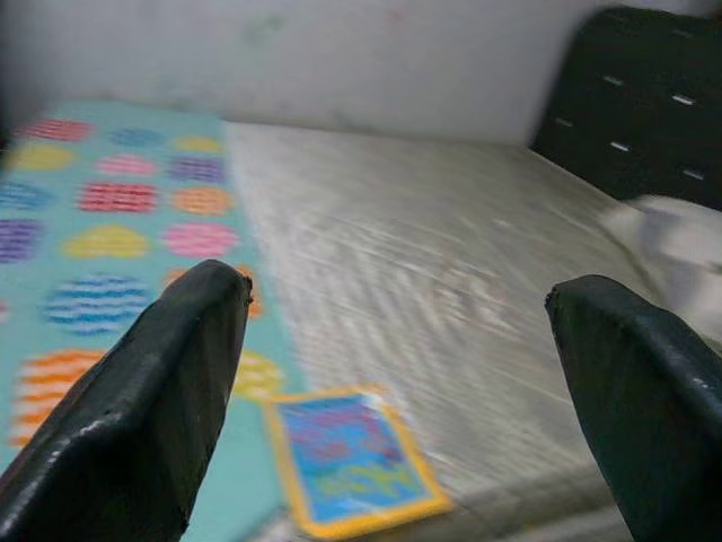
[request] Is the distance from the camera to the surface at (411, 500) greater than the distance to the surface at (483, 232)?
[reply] no
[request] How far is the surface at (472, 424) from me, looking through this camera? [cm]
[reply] 57.5 cm
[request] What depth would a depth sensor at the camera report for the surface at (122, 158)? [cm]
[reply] 101.0 cm
